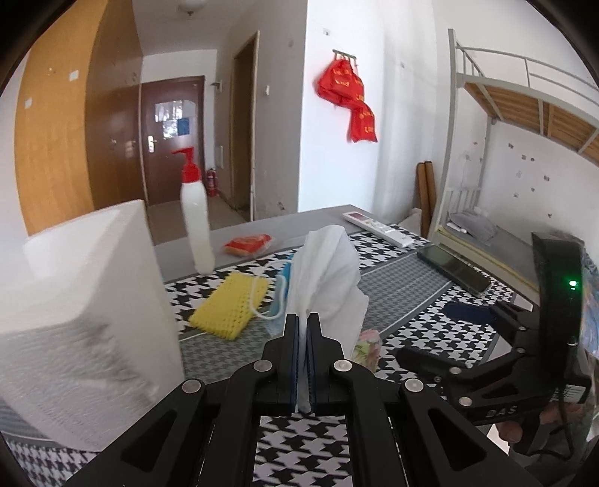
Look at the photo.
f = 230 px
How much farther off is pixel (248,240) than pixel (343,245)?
25 centimeters
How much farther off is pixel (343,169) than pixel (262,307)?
123 centimeters
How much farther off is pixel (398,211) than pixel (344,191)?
48 centimeters
